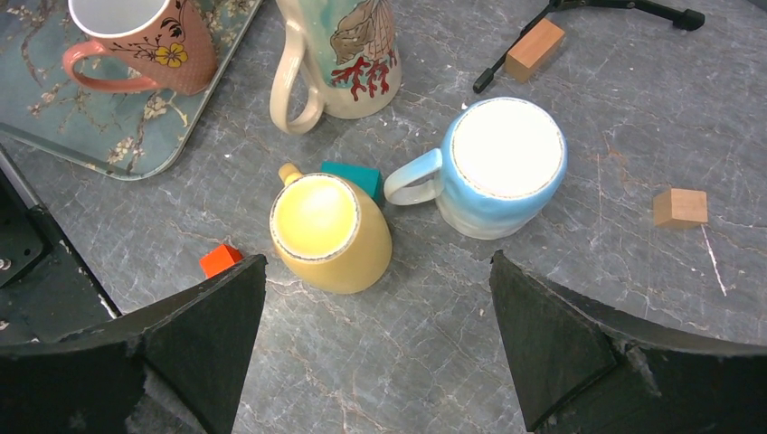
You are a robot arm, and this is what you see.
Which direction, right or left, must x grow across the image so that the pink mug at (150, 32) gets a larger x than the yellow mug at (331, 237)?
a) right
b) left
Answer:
b)
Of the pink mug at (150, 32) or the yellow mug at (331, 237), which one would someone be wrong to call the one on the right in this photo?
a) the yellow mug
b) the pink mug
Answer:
b)
